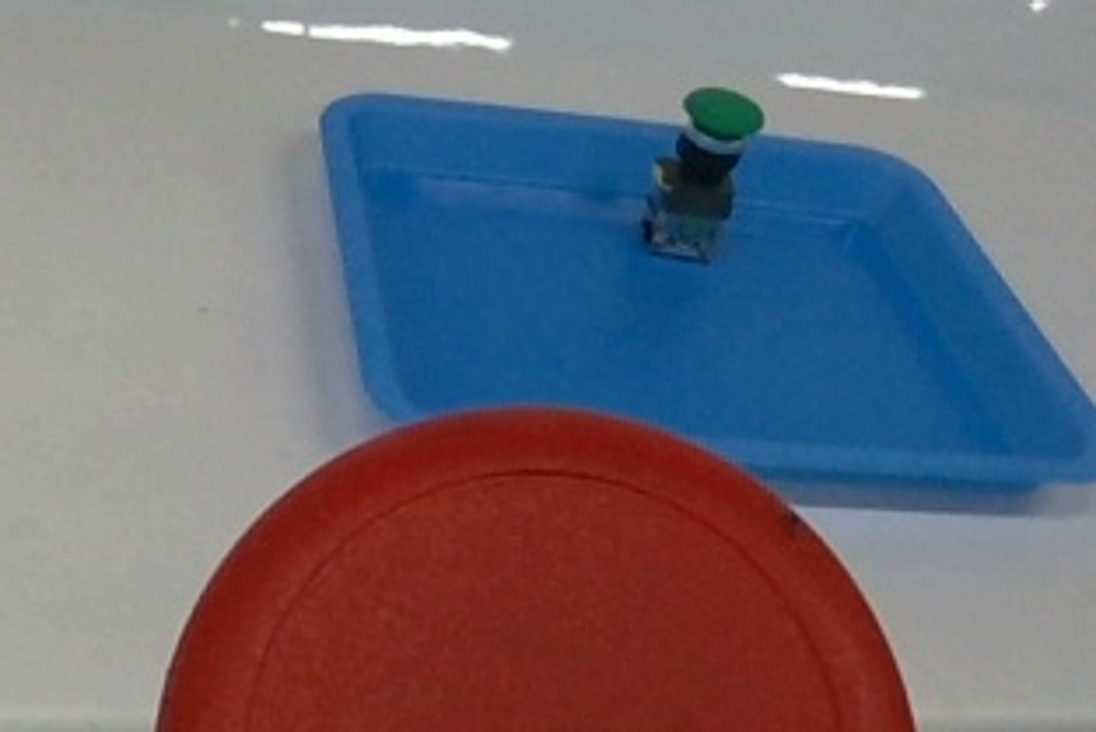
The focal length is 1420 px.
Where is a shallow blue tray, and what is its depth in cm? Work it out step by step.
Position in the image: (849, 344)
Edge pixels: (346, 258), (1042, 338)
Apparent size = √((1042 - 346)² + (338 - 258)²) = 701 px
Actual size ≈ 32.9 cm
Depth = focal length · actual size / apparent size = 1420 · 32.9 / 701 = 66.6 cm
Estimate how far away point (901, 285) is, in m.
0.713
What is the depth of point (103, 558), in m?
0.507
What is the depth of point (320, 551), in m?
0.069
